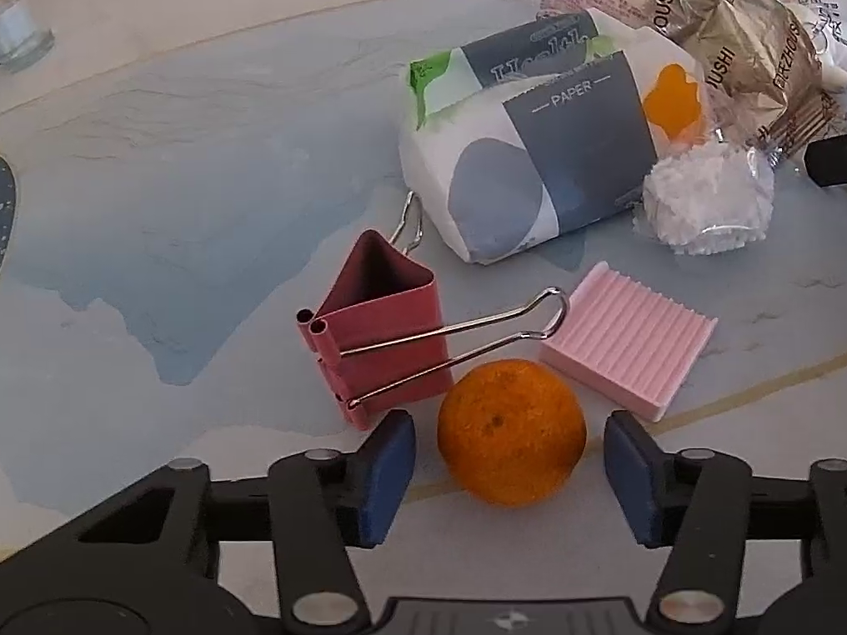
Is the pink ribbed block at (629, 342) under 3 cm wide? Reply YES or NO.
NO.
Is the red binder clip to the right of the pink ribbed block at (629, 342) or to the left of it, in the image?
Left.
